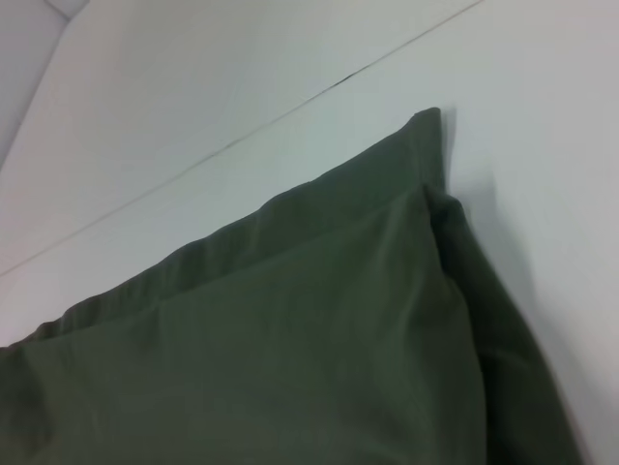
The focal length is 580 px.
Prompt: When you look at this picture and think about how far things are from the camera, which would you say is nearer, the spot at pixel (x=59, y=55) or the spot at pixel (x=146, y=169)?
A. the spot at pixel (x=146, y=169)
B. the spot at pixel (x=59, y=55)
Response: A

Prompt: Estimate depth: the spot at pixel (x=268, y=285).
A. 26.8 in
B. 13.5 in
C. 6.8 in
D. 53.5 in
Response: B

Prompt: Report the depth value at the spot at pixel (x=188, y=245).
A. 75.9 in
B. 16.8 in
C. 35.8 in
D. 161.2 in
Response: B

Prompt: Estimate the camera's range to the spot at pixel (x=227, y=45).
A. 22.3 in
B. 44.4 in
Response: A

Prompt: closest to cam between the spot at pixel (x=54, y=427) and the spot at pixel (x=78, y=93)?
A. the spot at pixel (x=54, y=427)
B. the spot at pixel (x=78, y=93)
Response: A

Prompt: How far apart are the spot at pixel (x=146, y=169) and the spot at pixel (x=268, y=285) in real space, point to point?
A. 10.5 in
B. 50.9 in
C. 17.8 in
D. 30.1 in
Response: A

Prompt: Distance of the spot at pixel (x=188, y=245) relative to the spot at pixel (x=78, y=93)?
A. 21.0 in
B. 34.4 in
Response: A

